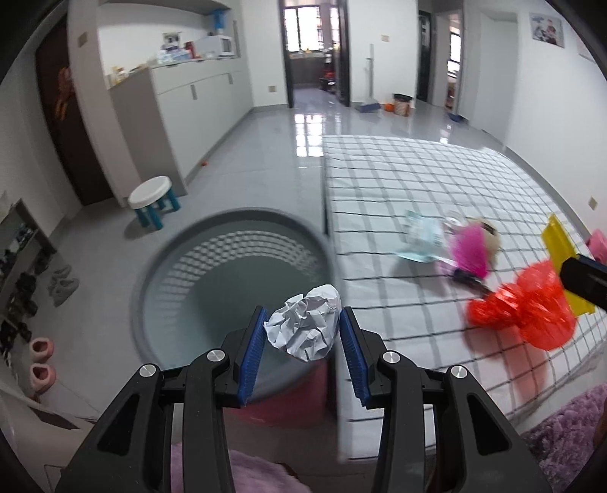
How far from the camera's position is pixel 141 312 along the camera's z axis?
228 mm

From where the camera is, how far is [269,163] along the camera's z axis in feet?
4.853

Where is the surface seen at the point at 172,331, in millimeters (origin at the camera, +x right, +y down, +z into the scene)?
(-192, 113, 288)

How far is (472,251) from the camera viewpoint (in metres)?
0.235

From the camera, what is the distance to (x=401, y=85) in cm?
223.6

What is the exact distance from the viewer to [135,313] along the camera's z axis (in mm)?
218

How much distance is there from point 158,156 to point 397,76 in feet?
9.358

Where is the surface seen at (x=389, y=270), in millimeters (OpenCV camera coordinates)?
(103, 20, 268)

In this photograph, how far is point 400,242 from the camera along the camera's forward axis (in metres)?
0.299

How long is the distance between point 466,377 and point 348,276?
0.209 m

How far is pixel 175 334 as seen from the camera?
29.2 cm

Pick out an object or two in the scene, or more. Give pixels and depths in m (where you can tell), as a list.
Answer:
- red plastic bag [527, 307]
- pale plastic wrapper [421, 239]: 0.255 m
- pink plastic fan [470, 251]: 0.235 m
- checked bedsheet [417, 182]: 0.405 m
- crumpled white paper ball [305, 326]: 0.106 m
- grey mesh basket [178, 266]

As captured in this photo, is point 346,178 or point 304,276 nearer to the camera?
point 304,276

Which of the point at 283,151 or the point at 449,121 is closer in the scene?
the point at 283,151

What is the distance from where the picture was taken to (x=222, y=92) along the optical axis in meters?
1.598

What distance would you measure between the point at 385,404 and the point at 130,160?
1625mm

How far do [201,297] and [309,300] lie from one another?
31.8cm

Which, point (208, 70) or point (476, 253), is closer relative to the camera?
point (476, 253)
